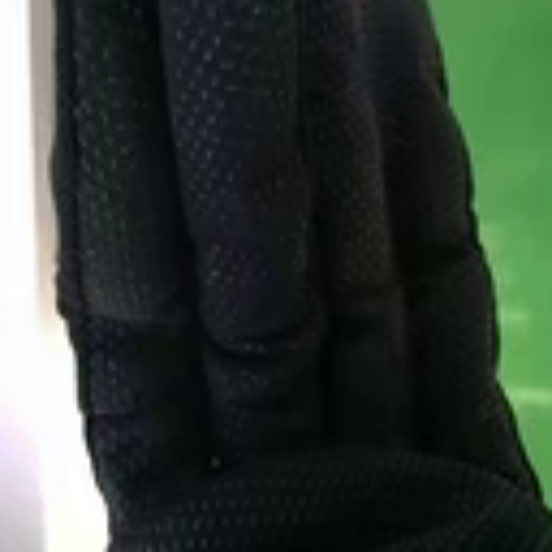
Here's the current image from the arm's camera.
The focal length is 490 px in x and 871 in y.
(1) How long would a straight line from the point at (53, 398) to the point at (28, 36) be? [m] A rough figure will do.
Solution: 1.18 m.
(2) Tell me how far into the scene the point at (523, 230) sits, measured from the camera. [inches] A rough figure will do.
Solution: 44 in.
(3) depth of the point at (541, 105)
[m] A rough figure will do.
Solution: 1.09 m.
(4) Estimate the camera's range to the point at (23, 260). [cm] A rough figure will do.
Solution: 287 cm.
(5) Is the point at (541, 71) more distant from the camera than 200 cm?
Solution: Nope.
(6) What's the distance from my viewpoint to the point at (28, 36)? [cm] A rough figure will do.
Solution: 277 cm.
